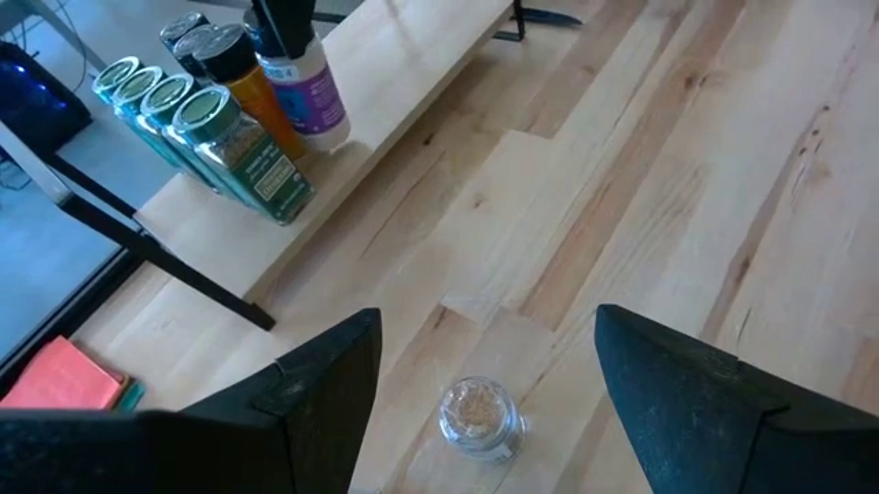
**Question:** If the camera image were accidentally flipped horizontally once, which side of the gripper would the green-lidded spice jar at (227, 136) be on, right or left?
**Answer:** right

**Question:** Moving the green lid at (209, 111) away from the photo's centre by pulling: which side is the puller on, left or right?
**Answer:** left

